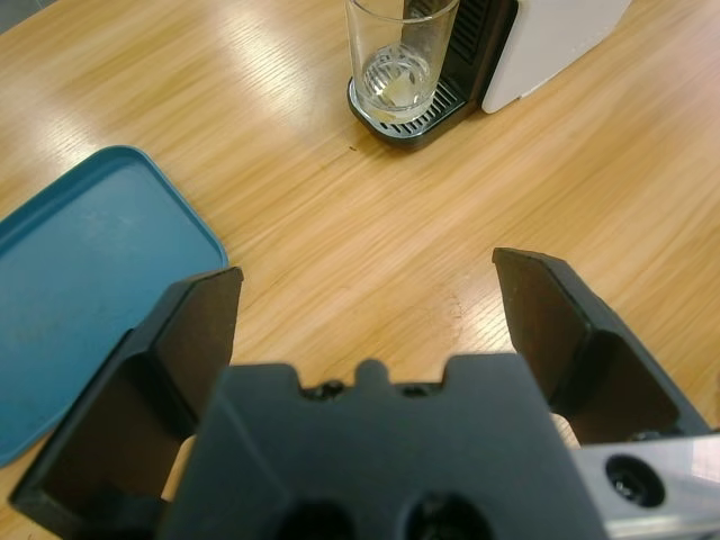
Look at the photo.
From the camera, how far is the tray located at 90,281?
26.1 cm.
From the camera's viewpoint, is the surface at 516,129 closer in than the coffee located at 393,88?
No.
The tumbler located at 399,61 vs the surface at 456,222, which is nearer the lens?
The tumbler located at 399,61.
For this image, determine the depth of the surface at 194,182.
28.6 cm.
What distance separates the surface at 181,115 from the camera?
30.4 cm.
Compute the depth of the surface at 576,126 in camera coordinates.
29.8 cm.
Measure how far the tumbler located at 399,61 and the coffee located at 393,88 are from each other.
2.2 cm.
